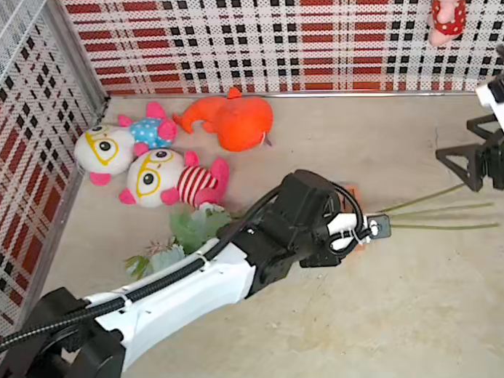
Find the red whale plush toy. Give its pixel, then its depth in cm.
(239, 121), 109.8 cm
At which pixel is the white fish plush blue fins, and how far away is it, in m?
(102, 149), 1.046 m
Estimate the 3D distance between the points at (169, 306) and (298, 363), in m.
0.421
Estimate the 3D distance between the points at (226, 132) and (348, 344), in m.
0.495
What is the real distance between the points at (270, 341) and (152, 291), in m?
0.437
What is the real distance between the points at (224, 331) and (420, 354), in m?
0.329
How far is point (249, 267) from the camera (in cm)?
58.6
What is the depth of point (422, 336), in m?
0.885
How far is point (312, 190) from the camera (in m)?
0.652
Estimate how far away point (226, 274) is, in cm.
56.4
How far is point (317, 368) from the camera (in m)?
0.853
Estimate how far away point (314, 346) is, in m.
0.876
